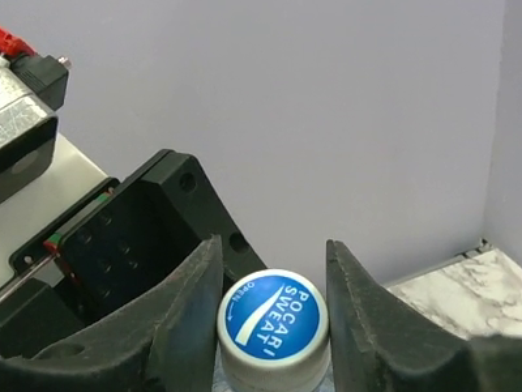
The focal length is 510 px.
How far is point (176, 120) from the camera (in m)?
0.644
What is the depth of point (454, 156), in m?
0.862
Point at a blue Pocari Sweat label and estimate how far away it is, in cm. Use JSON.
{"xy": [272, 314], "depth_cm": 13.1}
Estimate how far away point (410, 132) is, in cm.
80.1
